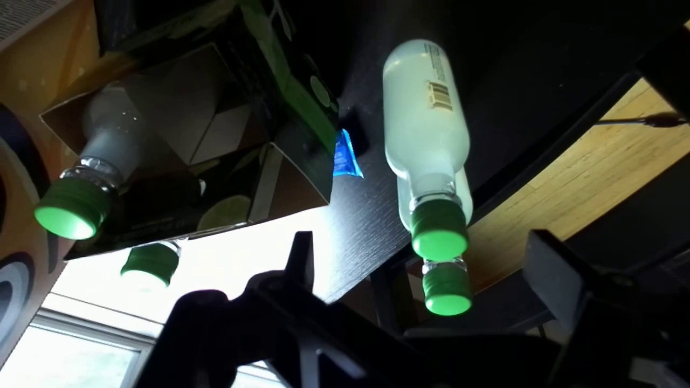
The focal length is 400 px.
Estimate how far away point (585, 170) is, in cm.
130.0
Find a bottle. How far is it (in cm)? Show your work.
Pixel: (425, 127)
Endpoints: (385, 152), (468, 149)
Span in the image = √((468 - 385)² + (152 - 149)²) = 83 px
Real span ≈ 4.8 cm
Distance from the camera = focal length · real span / span in the image = 400 · 4.8 / 83 = 23.1 cm
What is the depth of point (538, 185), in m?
1.36
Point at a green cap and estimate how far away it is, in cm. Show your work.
Pixel: (73, 208)
Endpoints: (56, 234), (90, 182)
Span in the image = √((90 - 56)² + (234 - 182)²) = 62 px
Real span ≈ 2.7 cm
Distance from the camera = focal length · real span / span in the image = 400 · 2.7 / 62 = 17.4 cm
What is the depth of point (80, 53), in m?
0.26
